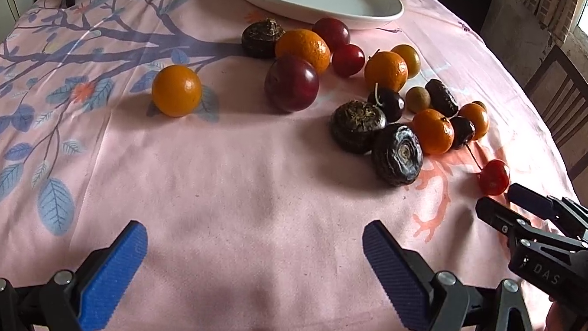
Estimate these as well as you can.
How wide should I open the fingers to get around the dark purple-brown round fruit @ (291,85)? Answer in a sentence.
The physical width of the dark purple-brown round fruit @ (291,85) comes out to 1.5 in.

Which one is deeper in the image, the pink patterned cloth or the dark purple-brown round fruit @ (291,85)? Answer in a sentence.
Between the dark purple-brown round fruit @ (291,85) and the pink patterned cloth, the one lying at greater depth is the dark purple-brown round fruit.

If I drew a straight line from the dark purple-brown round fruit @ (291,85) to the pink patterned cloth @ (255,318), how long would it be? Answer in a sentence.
The 3D distance between the dark purple-brown round fruit @ (291,85) and the pink patterned cloth @ (255,318) comes to 5.6 in.

